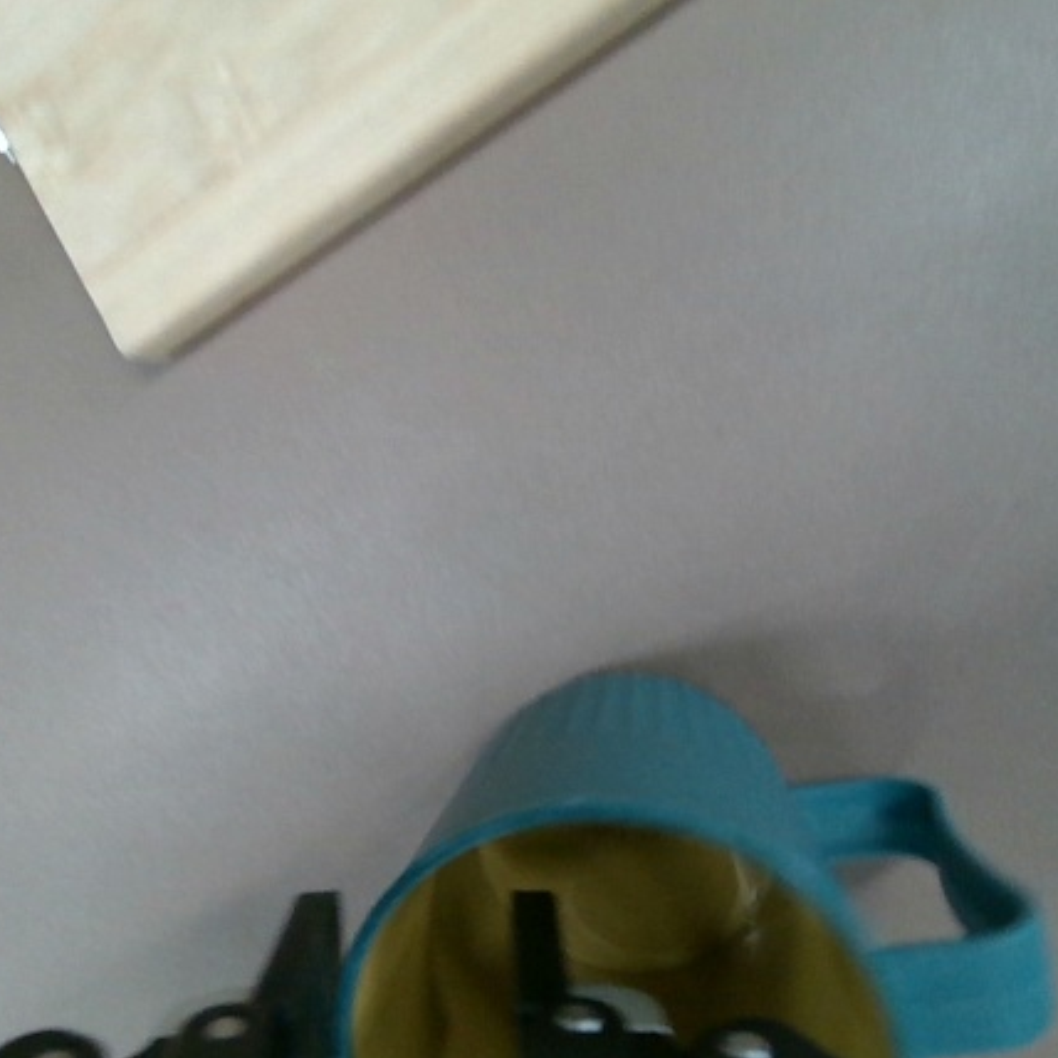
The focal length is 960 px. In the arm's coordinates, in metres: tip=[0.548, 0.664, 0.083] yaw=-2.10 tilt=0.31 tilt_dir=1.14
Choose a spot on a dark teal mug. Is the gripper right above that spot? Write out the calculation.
Dark teal mug: pixel (641, 952)
Where the gripper would land: (422, 942)
Error right in the picture ≈ 0.028 m
Error up in the picture ≈ -0.037 m
Picture right, in the arm's axes = (cos(yaw), sin(yaw)) = (cos(-2.10), sin(-2.10)) = (-0.505, -0.863)
Picture up, in the arm's axes = (-sin(yaw), cos(yaw)) = (0.863, -0.505)
Move = error right × picture right + error up × picture up = 0.028 × (-0.505, -0.863) + (-0.037) × (0.863, -0.505) = (-0.046, -0.005) m
Goal = tip + move = (0.548, 0.664) + (-0.046, -0.005) = (0.502, 0.659) m
Length of the move = √((-0.046)² + (-0.005)²) = 0.046 m
Lined up (within 0.02 m)? 0.046 ≥ 0.02, so no
